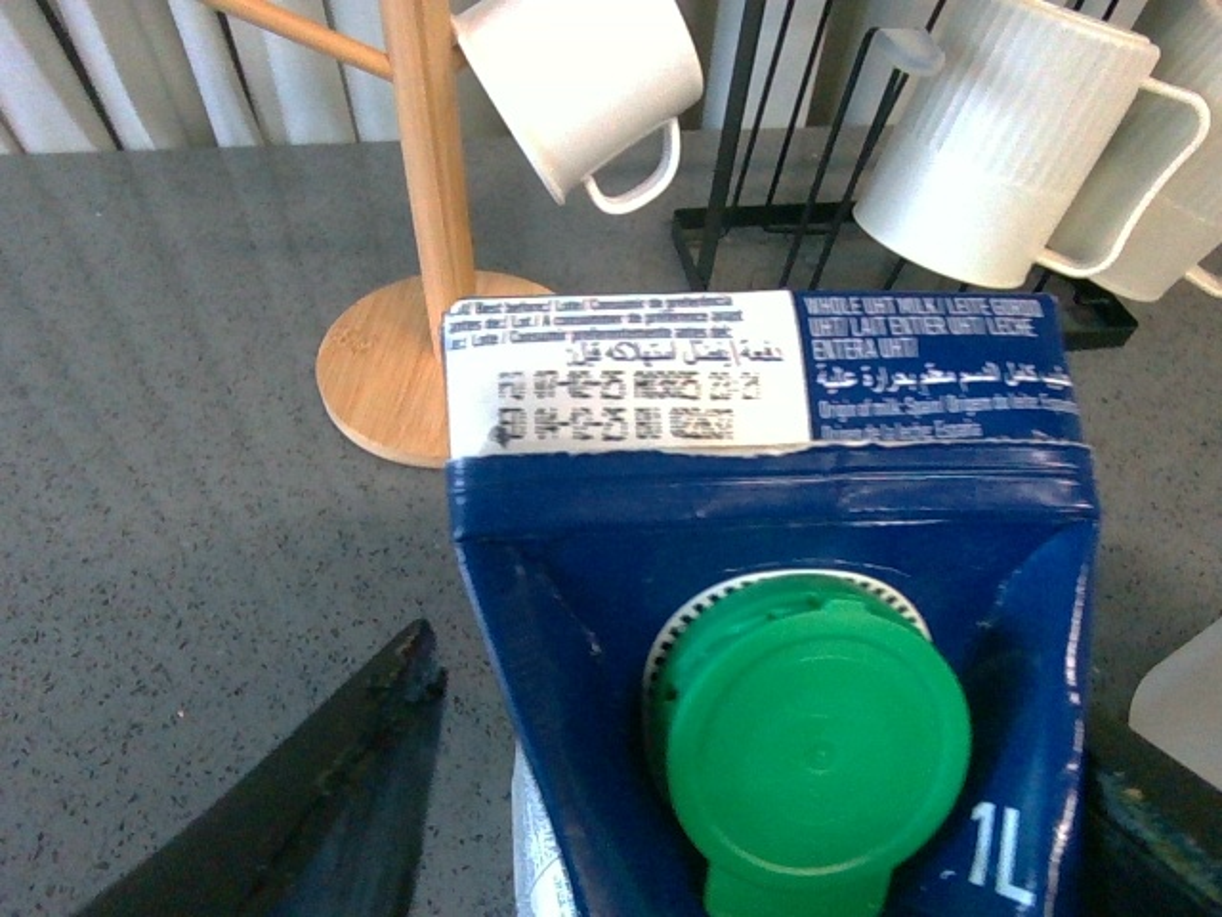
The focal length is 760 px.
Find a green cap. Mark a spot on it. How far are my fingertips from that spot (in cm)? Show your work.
Where the fingertips would meet: at (677, 631), depth: about 10.2 cm
Green cap: at (802, 734), depth: about 7.0 cm
Ahead = object depth - fingertip depth = 7.0 - 10.2 = -3.2 cm
Right of the fingertips: about 0.9 cm
Down from the fingertips: about 0.3 cm
Total distance = sqrt(ahead^2 + right^2 + down^2) = sqrt((-3.2)^2 + 0.9^2 + 0.3^2) = 3.3 cm
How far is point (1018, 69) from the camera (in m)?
0.273
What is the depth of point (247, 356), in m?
0.362
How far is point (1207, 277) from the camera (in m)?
0.355
